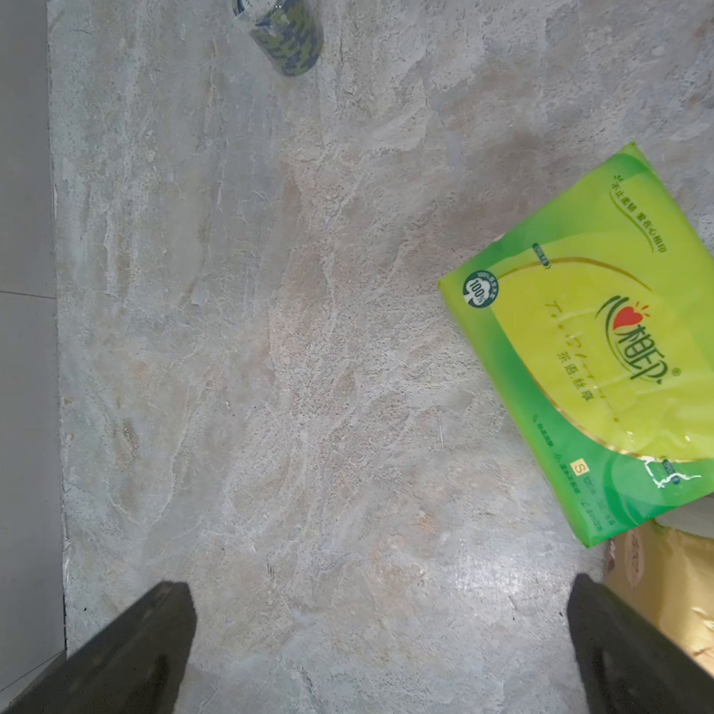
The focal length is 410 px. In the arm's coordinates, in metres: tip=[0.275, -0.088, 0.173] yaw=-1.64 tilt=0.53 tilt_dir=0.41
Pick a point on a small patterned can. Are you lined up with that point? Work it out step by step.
Small patterned can: at (277, 20)
Going straight down, the gripper lands at: (453, 447)
Offset right in the picture ≈ -0.092 m
Offset up in the picture ≈ 0.230 m
Picture right, in the arm's axes = (cos(yaw), sin(yaw)) = (cos(-1.64), sin(-1.64)) = (-0.069, -0.998)
Picture up, in the arm's axes = (-sin(yaw), cos(yaw)) = (0.998, -0.069)
Move = offset right · picture right + offset up · picture up = -0.092 · (-0.069, -0.998) + 0.230 · (0.998, -0.069) = (0.236, 0.076) m
New position = tip + move = (0.275, -0.088) + (0.236, 0.076) = (0.511, -0.012) m
Distance to move = √(0.236² + 0.076²) = 0.248 m
Lined up (within 0.02 m)? 0.248 ≥ 0.02, so no
